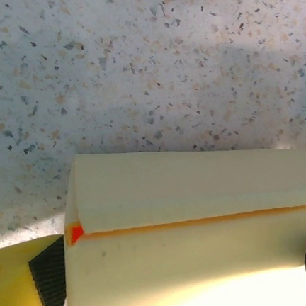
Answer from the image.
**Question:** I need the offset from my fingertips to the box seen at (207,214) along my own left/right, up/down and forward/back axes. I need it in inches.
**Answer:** 0.2 inches right; 1.0 inches up; 0.5 inches back

